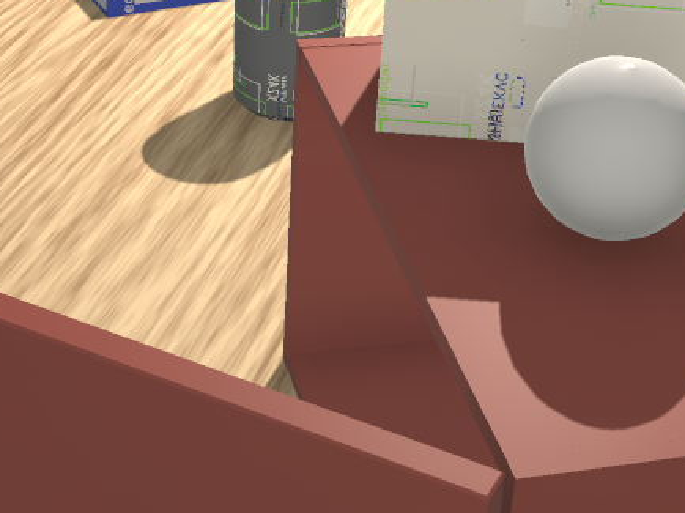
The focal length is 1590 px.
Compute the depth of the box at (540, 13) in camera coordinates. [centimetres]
approximately 60.9 centimetres
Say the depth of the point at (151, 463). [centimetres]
approximately 52.1 centimetres
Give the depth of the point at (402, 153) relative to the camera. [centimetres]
approximately 62.9 centimetres
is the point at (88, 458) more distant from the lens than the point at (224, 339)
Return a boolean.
false
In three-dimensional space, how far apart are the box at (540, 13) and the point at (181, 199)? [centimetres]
approximately 36.7 centimetres
